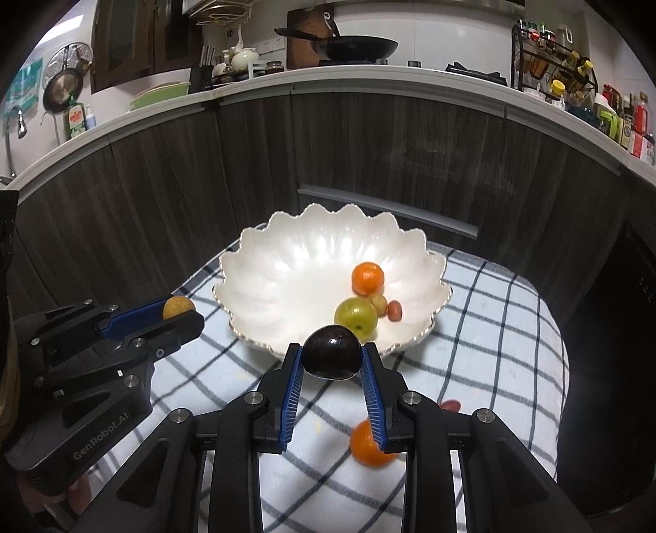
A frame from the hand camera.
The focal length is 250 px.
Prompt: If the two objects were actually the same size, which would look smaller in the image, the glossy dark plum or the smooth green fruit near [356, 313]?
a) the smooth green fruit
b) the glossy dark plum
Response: a) the smooth green fruit

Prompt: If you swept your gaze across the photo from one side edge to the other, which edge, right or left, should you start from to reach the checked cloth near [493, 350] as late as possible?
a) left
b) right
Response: a) left

